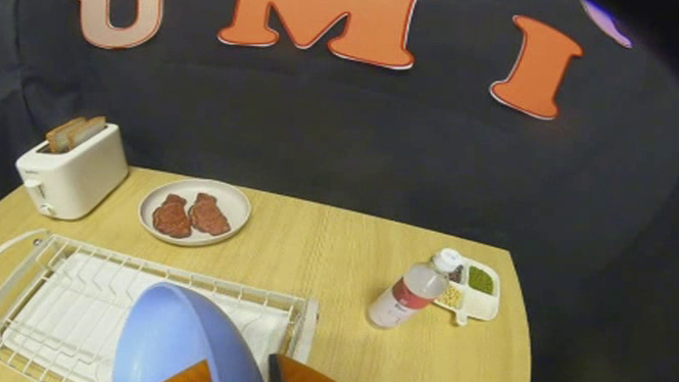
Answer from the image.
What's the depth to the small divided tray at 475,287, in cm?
54.2

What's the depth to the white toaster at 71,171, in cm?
39.1

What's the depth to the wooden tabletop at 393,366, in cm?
39.9

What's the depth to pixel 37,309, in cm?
28.8

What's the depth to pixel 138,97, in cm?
61.6

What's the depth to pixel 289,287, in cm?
46.0

